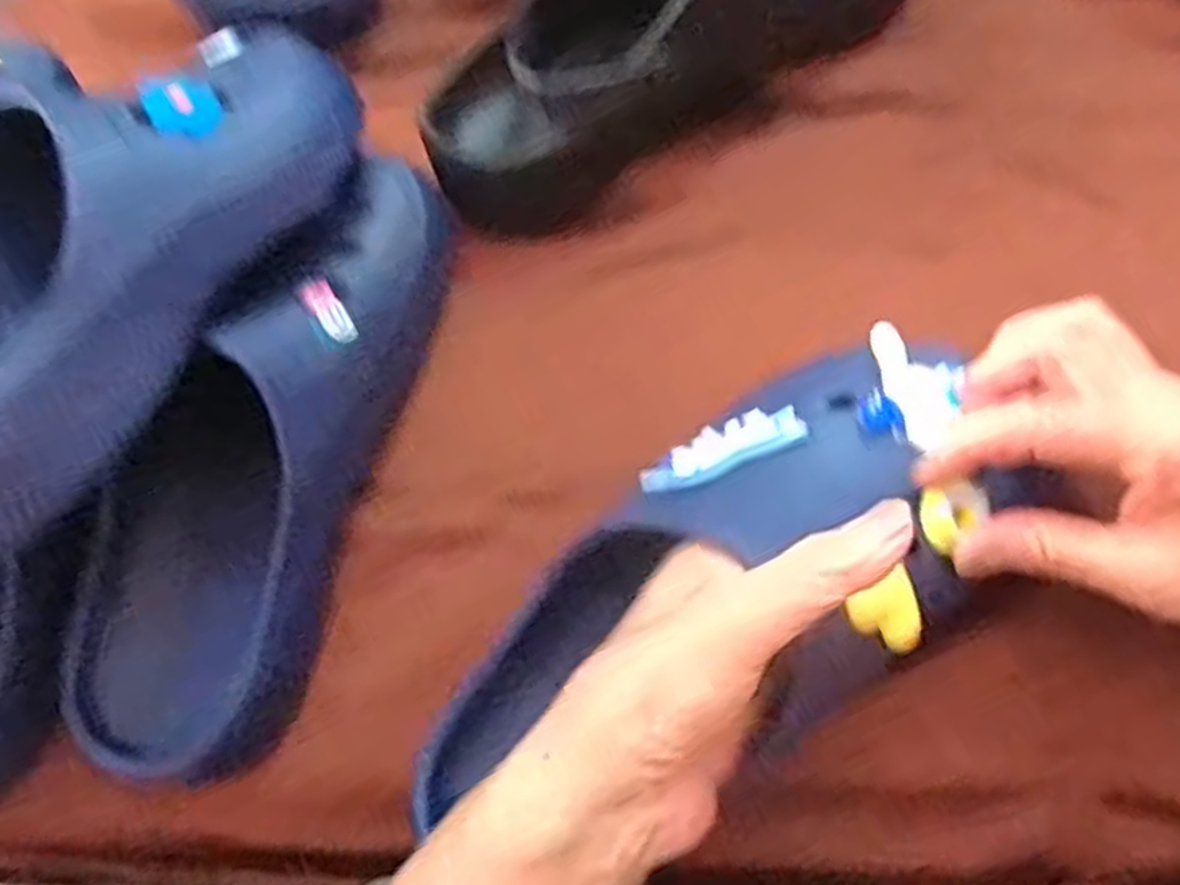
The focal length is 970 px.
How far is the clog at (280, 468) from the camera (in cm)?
37.6
